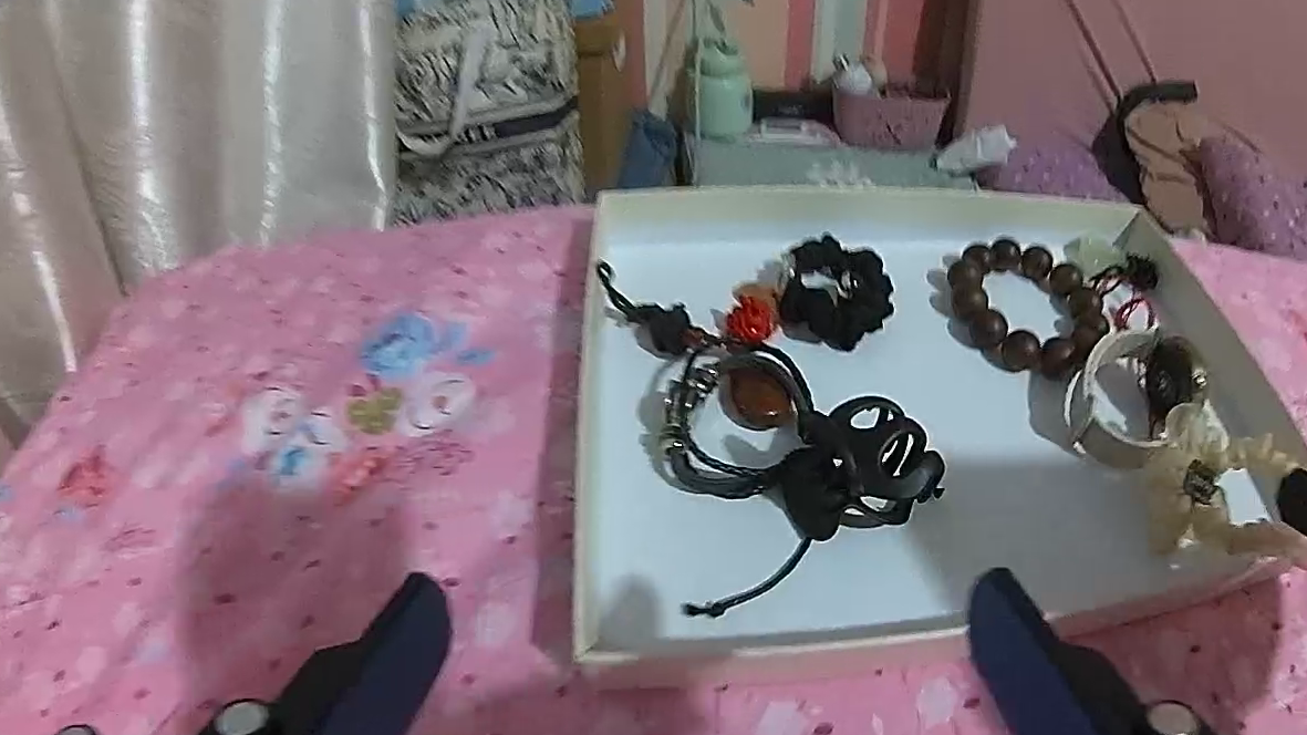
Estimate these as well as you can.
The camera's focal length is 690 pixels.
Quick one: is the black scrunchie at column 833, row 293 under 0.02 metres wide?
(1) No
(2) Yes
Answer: 1
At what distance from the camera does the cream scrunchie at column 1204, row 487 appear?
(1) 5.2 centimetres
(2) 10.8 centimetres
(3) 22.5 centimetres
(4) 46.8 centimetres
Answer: 3
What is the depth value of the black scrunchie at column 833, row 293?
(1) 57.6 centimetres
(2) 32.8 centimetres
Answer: 2
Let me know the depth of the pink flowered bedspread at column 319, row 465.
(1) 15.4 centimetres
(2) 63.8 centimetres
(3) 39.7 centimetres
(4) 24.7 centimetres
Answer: 4
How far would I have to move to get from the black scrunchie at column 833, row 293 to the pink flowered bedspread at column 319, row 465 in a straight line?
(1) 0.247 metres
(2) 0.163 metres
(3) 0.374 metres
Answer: 1
